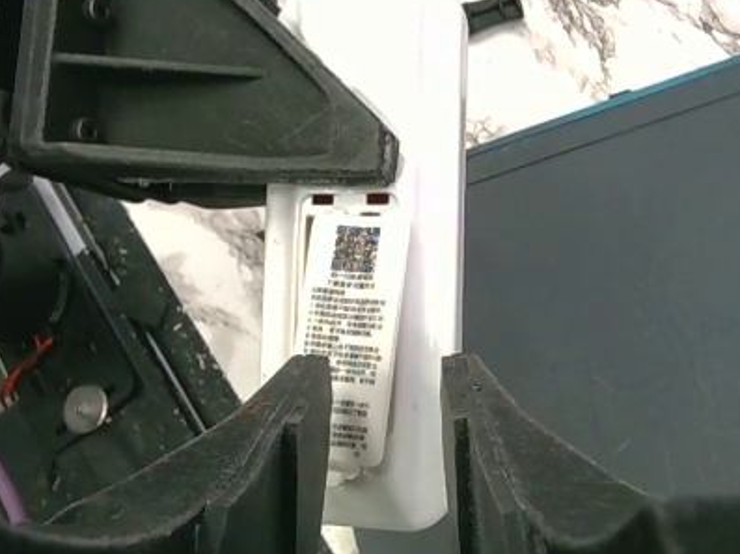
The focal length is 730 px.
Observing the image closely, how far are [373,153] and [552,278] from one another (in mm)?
212

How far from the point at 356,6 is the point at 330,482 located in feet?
0.364

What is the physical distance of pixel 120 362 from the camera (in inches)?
17.78

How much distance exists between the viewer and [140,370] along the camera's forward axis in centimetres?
45.2

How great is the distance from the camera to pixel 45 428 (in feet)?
1.490

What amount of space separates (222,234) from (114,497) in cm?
39.2

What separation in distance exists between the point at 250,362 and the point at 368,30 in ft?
0.945

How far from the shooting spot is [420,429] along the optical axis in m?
0.164

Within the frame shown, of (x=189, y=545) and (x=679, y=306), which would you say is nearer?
(x=189, y=545)

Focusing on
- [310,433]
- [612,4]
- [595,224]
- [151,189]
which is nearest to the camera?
[310,433]

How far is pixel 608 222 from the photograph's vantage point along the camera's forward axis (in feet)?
1.151

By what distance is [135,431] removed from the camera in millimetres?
441

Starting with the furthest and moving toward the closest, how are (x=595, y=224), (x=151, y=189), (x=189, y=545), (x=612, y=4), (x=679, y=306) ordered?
(x=612, y=4)
(x=595, y=224)
(x=679, y=306)
(x=151, y=189)
(x=189, y=545)

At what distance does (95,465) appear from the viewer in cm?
44.0

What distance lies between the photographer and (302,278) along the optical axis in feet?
0.564

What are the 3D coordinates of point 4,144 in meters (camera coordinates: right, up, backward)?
(-0.092, 0.034, -0.190)

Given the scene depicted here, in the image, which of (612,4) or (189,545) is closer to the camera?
(189,545)

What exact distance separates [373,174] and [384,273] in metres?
0.022

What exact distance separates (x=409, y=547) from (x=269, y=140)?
0.752ft

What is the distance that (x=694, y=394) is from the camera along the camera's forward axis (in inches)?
12.46

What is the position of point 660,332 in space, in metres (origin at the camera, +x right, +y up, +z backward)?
(0.134, -0.026, -0.328)

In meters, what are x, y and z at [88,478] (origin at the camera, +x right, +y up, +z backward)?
(-0.165, -0.118, -0.439)

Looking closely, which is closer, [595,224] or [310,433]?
[310,433]
